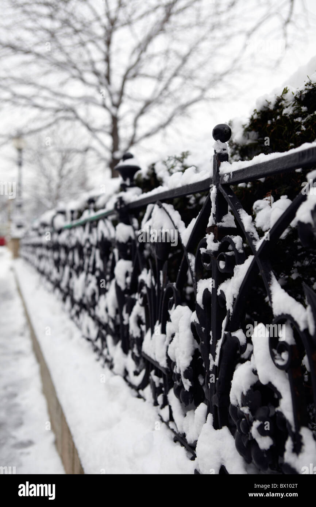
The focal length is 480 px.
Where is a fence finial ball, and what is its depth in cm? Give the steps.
Position in the image: (127, 168)
Endpoints: (126, 153), (128, 186)
Apparent span = √((128 − 126)² + (186 − 153)²) = 33 px
True span ≈ 20.7 cm
Depth = focal length × true span ÷ apparent span = 480 × 20.7 ÷ 33 = 301.1 cm
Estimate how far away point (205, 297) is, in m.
2.027
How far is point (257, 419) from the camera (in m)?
1.719
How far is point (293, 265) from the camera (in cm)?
206.1
